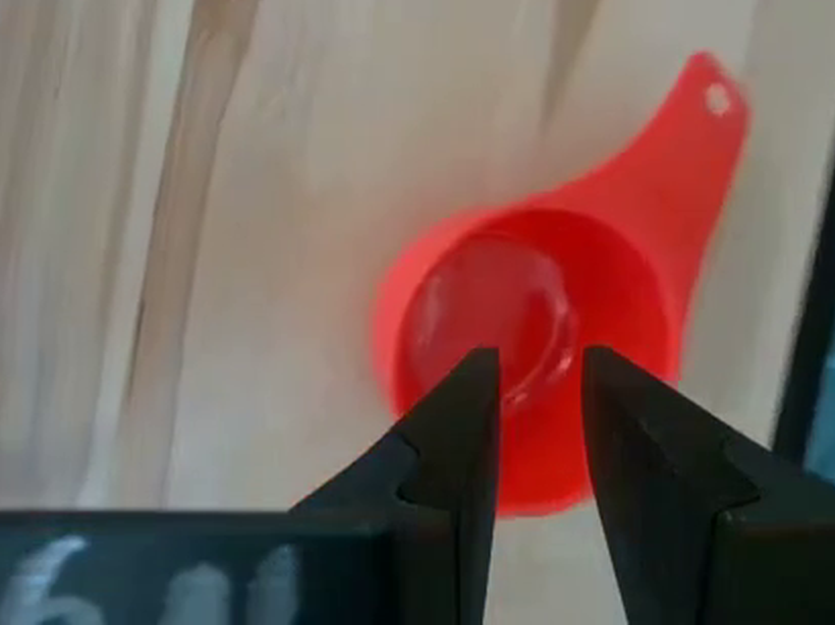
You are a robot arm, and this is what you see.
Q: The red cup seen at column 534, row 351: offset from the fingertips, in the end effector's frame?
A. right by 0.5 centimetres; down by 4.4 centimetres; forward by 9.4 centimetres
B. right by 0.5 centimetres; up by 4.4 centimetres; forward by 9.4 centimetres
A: A.
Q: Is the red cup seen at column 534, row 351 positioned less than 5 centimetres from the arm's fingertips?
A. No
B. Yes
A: A.
